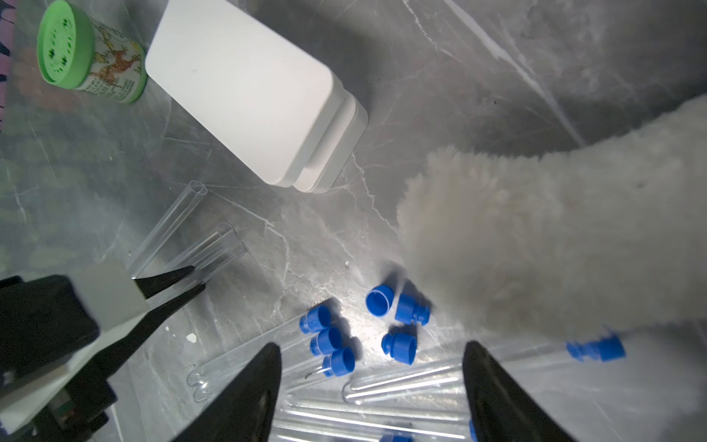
[request] Could you work out how far sideways the hand has to go to line up with the green-lidded jar at (x=89, y=59), in inches? Reply in plain English.
[reply] Roughly 9.5 in to the left for the green-lidded jar at (x=89, y=59).
[request] Along the direction of approach, how far does the green-lidded jar at (x=89, y=59) lie ahead of the tips, in inches? Reply in plain English.
[reply] 7.3 in or so.
